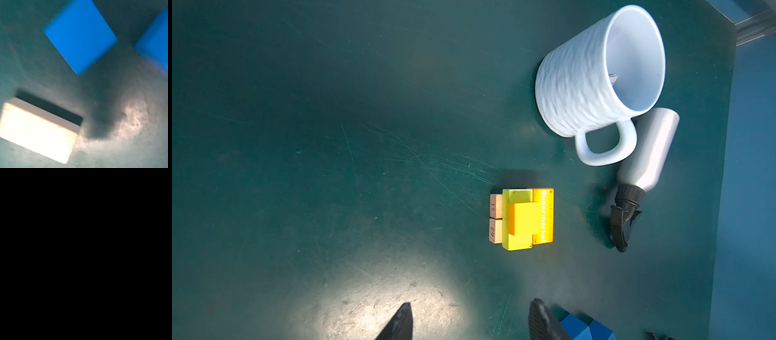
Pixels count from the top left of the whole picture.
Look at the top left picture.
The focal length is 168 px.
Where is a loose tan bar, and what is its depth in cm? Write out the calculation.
Location: (37, 132)
Endpoints: (1, 114), (73, 145)
Apparent span = √((73 - 1)² + (145 - 114)²) = 78 px
True span ≈ 6.0 cm
Distance = focal length · true span / apparent span = 168 · 6.0 / 78 = 12.9 cm
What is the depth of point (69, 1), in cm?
11.6
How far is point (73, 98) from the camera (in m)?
0.14
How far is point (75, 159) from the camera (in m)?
0.15
